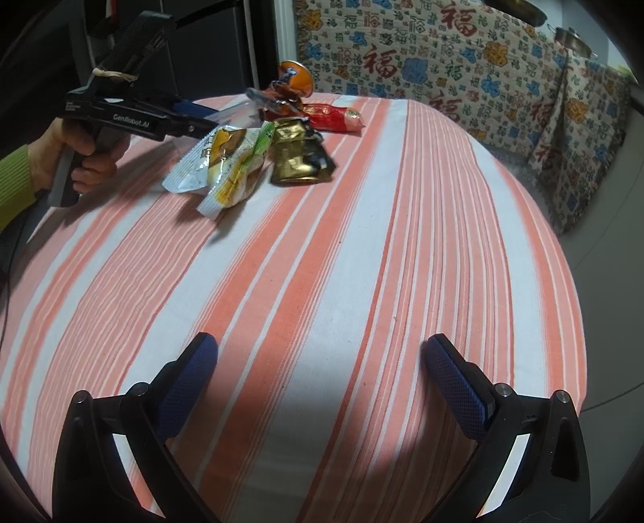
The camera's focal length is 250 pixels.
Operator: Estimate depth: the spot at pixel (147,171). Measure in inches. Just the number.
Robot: 8.4
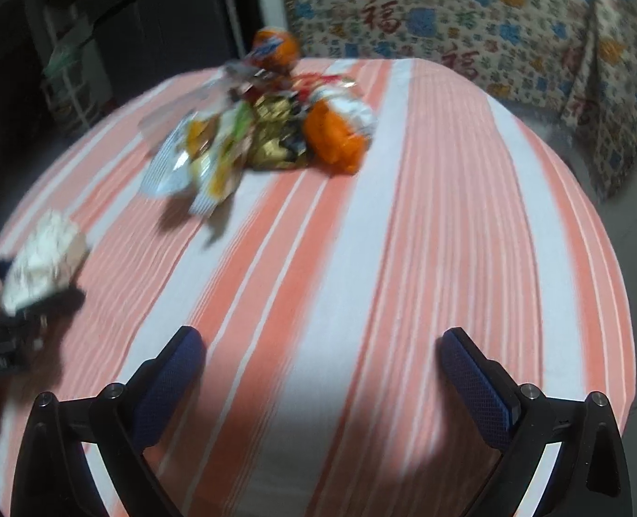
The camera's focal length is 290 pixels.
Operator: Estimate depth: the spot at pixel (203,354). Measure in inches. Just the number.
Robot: 4.4
